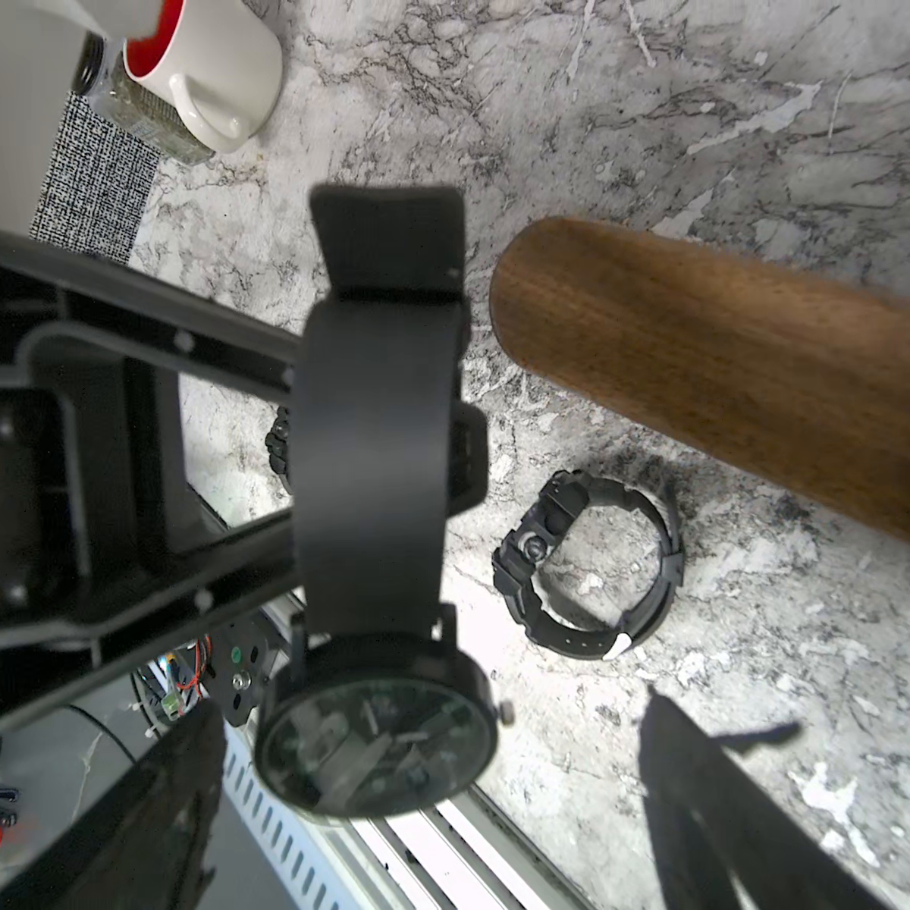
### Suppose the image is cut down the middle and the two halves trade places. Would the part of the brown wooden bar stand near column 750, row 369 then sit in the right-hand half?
no

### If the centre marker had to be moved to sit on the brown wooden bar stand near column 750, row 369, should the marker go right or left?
right

